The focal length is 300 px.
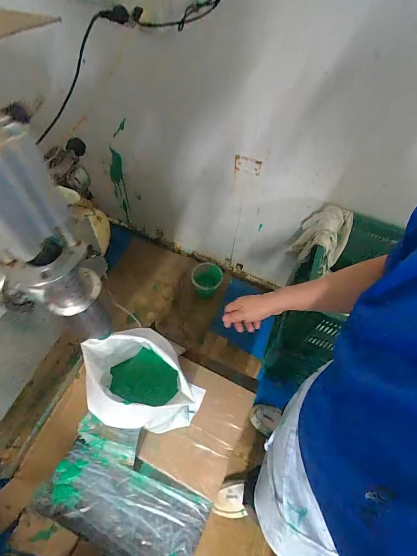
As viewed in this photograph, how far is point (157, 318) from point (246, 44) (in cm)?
108.0

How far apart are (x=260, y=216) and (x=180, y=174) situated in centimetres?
37.4

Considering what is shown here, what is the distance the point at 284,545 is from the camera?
1.616 feet

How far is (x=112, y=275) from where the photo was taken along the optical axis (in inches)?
61.33

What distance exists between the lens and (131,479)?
0.61 metres

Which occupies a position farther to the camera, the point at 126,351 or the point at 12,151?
the point at 126,351

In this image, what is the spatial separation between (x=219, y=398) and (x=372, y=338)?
1.608 feet

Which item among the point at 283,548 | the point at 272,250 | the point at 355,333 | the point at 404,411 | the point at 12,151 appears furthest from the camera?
the point at 272,250

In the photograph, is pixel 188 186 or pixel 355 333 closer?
pixel 355 333

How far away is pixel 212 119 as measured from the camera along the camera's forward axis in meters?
0.97

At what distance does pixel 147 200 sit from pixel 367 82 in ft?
3.23

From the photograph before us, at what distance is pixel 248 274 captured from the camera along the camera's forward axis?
4.951 ft

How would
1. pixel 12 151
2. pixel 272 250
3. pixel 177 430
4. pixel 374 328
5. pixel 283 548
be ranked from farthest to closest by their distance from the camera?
pixel 272 250 > pixel 177 430 > pixel 283 548 > pixel 374 328 > pixel 12 151

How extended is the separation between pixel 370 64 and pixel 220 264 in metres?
0.97

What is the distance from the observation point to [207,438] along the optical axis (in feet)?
2.15

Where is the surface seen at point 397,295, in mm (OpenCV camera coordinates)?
(164, 15, 265)

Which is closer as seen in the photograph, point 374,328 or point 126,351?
point 374,328

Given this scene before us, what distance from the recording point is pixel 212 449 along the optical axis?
0.64m

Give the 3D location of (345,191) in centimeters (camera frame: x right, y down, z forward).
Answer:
(45.7, -29.0, 101.9)

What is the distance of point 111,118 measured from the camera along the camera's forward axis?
1.13 m

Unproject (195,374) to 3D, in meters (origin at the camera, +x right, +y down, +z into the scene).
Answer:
(-0.030, 0.229, 0.722)

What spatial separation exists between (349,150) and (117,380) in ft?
2.92

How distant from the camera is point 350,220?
2.955 ft
